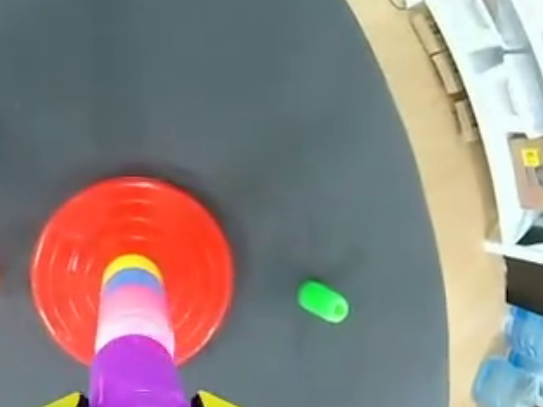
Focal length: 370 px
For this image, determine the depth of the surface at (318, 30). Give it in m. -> 0.358
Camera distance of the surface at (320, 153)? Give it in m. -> 0.355
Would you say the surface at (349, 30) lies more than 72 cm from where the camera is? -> no
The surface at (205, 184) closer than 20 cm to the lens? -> no
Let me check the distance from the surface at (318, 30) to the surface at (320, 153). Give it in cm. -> 13.4
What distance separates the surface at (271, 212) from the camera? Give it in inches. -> 13.3
